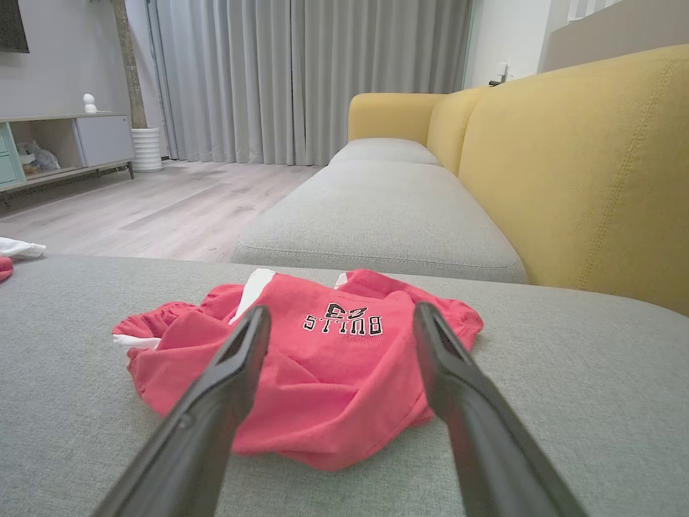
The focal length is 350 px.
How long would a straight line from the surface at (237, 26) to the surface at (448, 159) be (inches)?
Approximately 110.9 inches
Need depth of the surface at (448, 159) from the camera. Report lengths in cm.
Approximately 171.5 centimeters
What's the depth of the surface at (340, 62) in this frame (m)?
Approximately 3.426 meters
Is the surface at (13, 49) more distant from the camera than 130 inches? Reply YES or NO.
NO
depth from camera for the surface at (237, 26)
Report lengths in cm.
Approximately 339.9 centimeters
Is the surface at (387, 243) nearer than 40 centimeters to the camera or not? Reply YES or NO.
NO
